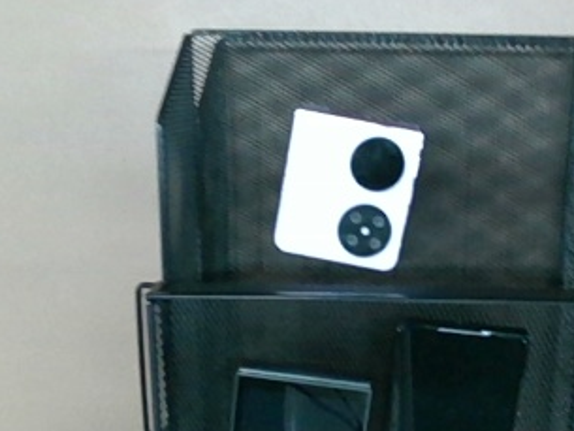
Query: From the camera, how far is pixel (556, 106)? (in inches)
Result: 18.6 inches
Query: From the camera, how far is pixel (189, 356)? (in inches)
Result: 17.3 inches
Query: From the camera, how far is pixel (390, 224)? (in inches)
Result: 16.5 inches
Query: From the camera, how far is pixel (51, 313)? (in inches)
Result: 21.6 inches
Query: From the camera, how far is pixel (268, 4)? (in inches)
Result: 19.3 inches
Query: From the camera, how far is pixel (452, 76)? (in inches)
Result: 18.8 inches
